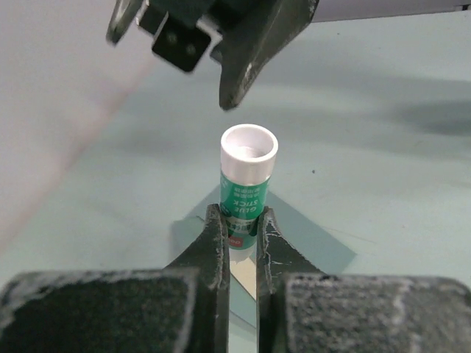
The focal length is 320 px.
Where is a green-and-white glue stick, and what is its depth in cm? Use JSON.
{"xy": [249, 146], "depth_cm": 11.6}
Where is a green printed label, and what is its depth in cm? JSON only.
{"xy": [243, 198], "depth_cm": 12.1}
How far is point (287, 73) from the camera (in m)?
0.579
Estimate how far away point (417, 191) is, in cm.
36.5
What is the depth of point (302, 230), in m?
0.389
